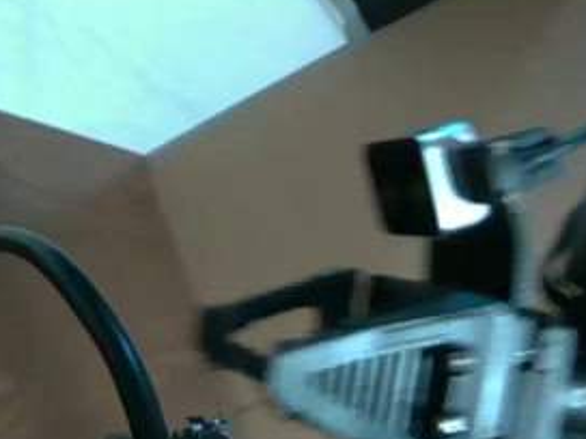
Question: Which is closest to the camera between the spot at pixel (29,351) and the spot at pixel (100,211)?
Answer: spot at pixel (29,351)

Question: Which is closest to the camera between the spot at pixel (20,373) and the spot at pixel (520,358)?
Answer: spot at pixel (520,358)

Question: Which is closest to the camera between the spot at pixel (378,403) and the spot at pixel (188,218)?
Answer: spot at pixel (378,403)

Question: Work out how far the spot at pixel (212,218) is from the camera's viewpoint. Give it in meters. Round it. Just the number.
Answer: 1.05

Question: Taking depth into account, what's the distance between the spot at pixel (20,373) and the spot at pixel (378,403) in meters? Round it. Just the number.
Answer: 0.48

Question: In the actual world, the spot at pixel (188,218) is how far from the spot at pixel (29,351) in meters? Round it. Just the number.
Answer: 0.45

